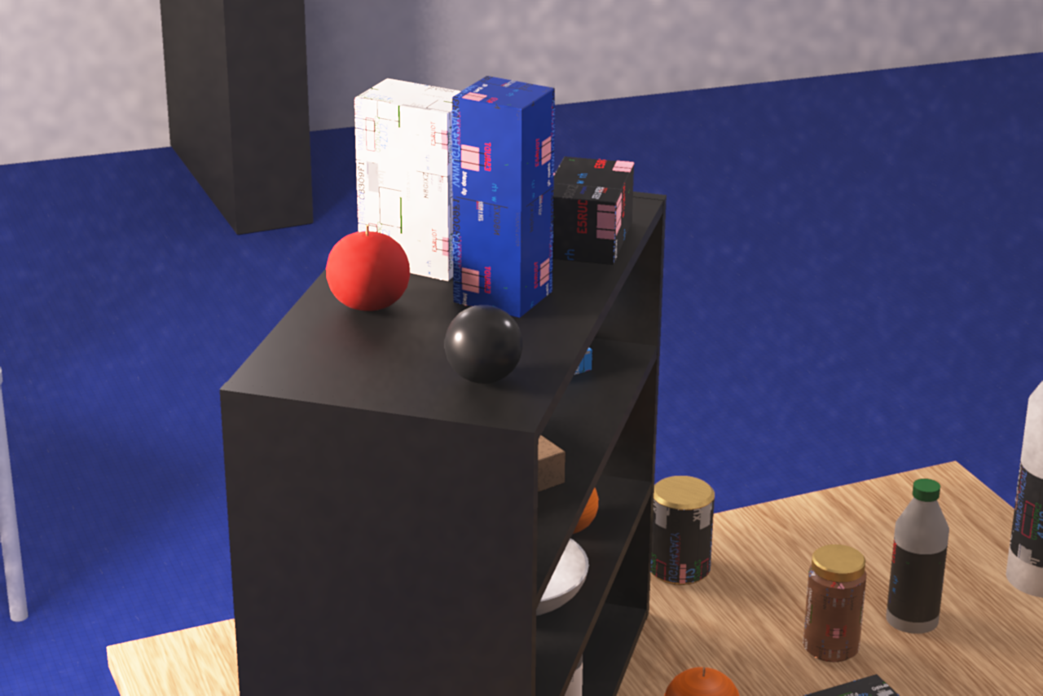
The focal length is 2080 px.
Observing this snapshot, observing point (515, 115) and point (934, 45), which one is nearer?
point (515, 115)

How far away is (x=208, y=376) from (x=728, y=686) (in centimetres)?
225.7

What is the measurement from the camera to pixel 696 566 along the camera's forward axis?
7.980 feet

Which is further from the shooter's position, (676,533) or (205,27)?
(205,27)

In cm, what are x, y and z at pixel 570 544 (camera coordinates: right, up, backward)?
(5.0, -20.0, -211.0)

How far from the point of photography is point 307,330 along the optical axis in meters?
1.87

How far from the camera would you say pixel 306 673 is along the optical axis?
187.2 centimetres

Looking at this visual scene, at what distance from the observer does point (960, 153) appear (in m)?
5.37

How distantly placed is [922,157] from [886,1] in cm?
72.4

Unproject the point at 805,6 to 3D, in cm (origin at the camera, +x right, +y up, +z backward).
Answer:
(79.2, 95.3, -579.8)

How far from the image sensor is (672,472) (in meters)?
3.88

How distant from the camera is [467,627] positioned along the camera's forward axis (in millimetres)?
1802

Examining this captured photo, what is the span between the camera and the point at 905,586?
233.5 centimetres

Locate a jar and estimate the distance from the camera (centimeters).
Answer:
[834,603], 226.5 centimeters

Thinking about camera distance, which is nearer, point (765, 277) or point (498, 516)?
point (498, 516)

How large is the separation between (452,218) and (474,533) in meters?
0.34

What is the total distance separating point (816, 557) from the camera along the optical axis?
2.27m

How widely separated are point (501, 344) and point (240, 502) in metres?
0.27
